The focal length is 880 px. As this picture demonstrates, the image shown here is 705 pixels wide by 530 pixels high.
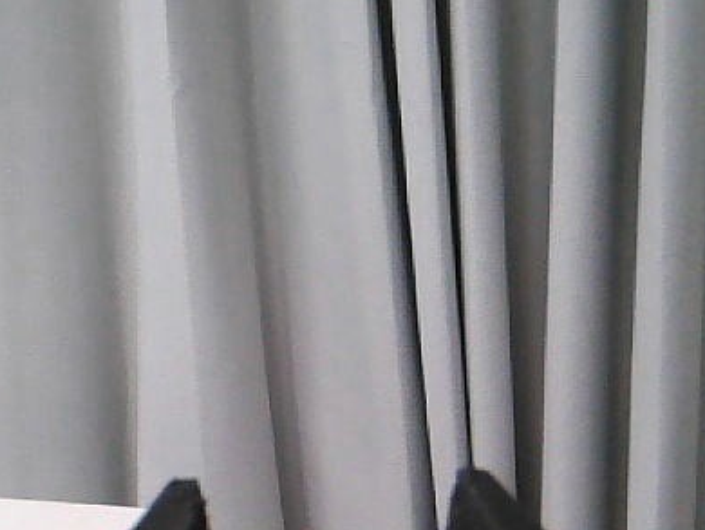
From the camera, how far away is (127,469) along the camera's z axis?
0.718 m

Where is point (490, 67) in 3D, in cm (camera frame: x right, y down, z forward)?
(9.8, -14.0, 63.8)

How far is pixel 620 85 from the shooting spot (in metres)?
0.649

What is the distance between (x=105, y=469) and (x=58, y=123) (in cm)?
27.6

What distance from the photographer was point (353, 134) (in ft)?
2.167

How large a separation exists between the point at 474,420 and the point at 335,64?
0.928 ft

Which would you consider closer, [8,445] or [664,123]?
[664,123]

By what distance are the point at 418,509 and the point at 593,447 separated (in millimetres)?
138

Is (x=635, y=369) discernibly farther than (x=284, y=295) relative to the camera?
No

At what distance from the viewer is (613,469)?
0.666 meters

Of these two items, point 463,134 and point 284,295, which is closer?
point 463,134

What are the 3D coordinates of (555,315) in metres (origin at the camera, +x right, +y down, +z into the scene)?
(0.149, 0.037, 0.650)

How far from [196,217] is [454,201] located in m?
0.189

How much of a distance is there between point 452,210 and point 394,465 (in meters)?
0.198

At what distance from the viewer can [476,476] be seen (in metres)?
0.114

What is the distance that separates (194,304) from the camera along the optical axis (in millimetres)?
635

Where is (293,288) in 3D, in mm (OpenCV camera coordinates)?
(-46, 19, 694)

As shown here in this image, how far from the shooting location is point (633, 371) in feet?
2.104

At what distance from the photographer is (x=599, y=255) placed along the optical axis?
0.646 meters

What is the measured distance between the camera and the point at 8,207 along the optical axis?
2.184 feet

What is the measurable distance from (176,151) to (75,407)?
8.90 inches
